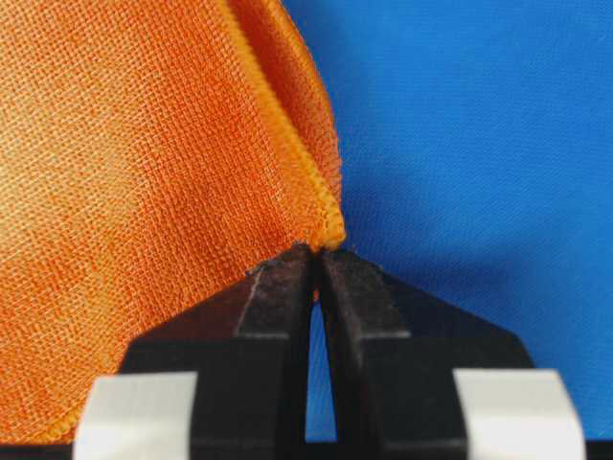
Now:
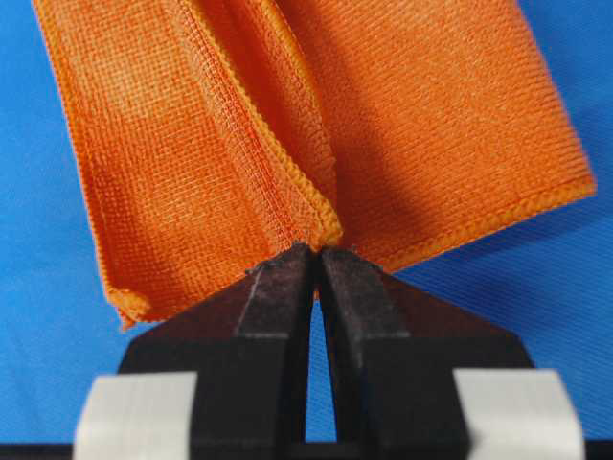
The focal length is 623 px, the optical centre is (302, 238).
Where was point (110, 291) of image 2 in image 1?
out of view
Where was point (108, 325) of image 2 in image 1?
out of view
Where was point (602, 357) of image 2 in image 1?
out of view
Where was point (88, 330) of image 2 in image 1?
out of view
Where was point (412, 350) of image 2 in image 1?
on the gripper
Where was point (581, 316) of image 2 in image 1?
out of view
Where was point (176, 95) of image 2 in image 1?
out of view
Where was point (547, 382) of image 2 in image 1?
on the gripper
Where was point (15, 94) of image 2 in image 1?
out of view
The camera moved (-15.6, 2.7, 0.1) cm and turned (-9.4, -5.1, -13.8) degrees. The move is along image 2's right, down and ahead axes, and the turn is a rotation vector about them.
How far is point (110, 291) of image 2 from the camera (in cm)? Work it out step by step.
Match in image 1: out of view, so can't triangulate
Depth by eye ≈ 18.6 cm
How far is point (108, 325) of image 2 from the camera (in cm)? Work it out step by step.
Match in image 1: out of view, so can't triangulate
Depth by eye ≈ 20.9 cm
